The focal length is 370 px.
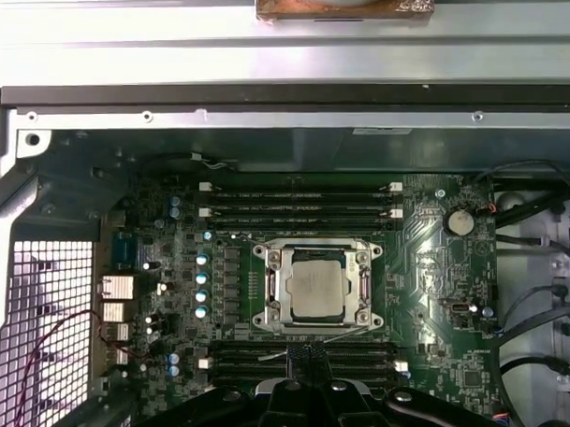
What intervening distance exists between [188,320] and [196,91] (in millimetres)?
200

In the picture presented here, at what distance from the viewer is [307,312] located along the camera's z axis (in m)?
0.286

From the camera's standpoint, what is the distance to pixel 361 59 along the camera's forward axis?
330 mm

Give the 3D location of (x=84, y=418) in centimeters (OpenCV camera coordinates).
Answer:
(-13.5, 13.8, 24.6)

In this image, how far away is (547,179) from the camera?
1.017 feet

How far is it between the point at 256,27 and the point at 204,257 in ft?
0.686

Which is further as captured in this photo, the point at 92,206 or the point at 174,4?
the point at 174,4

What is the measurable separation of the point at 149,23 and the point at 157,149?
0.545ft

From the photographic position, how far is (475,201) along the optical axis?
11.76 inches

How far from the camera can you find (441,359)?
0.951 ft

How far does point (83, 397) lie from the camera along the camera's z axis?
9.93 inches

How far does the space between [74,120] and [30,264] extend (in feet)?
0.314

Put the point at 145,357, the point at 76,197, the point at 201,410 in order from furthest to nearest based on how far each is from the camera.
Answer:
1. the point at 145,357
2. the point at 76,197
3. the point at 201,410

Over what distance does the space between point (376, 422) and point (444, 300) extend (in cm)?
22.9

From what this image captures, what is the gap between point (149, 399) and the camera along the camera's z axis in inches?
11.49

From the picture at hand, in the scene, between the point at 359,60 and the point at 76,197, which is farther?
the point at 359,60

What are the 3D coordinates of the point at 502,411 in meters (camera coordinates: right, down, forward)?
(0.166, 0.151, 0.279)

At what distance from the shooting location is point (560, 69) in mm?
318

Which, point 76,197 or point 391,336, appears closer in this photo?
point 76,197

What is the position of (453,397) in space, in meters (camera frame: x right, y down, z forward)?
(0.132, 0.145, 0.288)

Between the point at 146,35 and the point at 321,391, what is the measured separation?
0.336m

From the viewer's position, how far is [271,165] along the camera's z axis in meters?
0.288

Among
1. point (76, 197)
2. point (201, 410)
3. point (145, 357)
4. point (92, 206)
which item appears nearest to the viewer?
point (201, 410)
